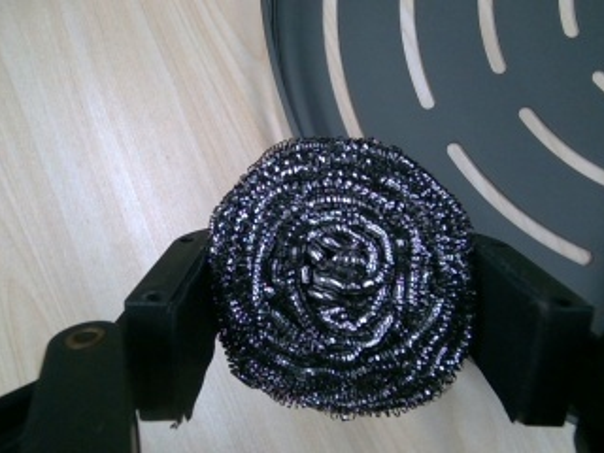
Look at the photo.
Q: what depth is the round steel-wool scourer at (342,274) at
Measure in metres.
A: Depth: 0.080 metres.
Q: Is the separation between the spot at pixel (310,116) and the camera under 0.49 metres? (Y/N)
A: Y
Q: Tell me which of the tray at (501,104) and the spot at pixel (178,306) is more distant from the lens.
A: The tray at (501,104) is farther.
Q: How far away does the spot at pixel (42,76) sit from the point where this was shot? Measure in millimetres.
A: Around 222 millimetres.
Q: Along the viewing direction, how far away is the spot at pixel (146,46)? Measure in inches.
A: Looks like 8.7 inches.
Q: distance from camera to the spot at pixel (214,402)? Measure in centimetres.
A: 20.5 centimetres, roughly.
